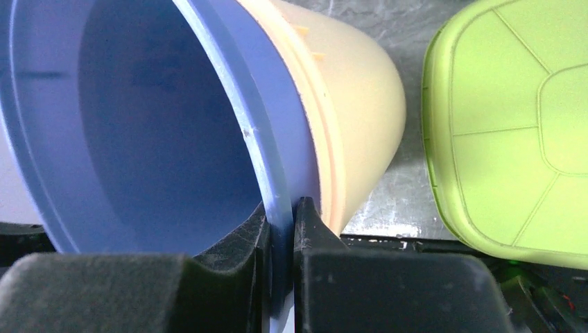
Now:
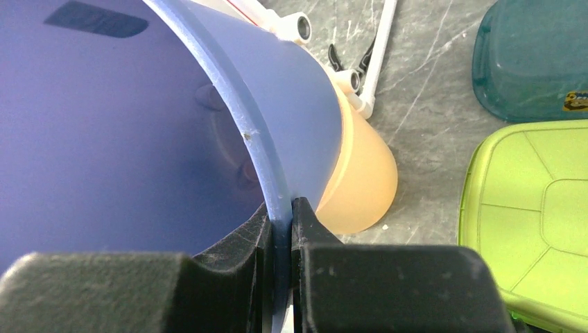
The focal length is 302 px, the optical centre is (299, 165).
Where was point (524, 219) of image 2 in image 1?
[517, 142]
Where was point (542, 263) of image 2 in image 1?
[552, 198]
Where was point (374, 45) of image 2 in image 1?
out of view
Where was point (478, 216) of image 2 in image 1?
[453, 154]
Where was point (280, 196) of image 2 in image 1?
moved
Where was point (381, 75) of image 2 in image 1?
out of view
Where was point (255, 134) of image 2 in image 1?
moved
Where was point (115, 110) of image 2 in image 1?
out of view
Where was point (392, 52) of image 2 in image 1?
out of view
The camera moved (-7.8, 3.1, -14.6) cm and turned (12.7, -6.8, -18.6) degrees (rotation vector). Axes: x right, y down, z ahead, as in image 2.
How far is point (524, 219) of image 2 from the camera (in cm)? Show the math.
Match in image 1: (517, 142)
Lens distortion: small
Corrected for the turn = (517, 142) rotated by (-12.7, 6.8, 18.6) degrees = (570, 297)
Parallax in y = 297 - 219 = 78 px
Pixels from centre = 297 - 165 = 132 px
Depth = (focal length * move down - pixels from centre * move ahead) / parallax = (302 * 3.1 - 132 * (-14.6)) / 78 = (936.2 - (-1927.2)) / 78 = 2863.4 / 78 = 36.7 cm
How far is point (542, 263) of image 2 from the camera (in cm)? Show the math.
Match in image 1: (552, 198)
Lens distortion: small
Corrected for the turn = (552, 198) rotated by (-12.7, 6.8, 18.6) degrees = (605, 382)
Parallax in y = 382 - 263 = 119 px
Pixels from centre = 382 - 165 = 217 px
Depth = (focal length * move down - pixels from centre * move ahead) / parallax = (302 * 3.1 - 217 * (-14.6)) / 119 = (936.2 - (-3168.2)) / 119 = 4104.4 / 119 = 34.5 cm
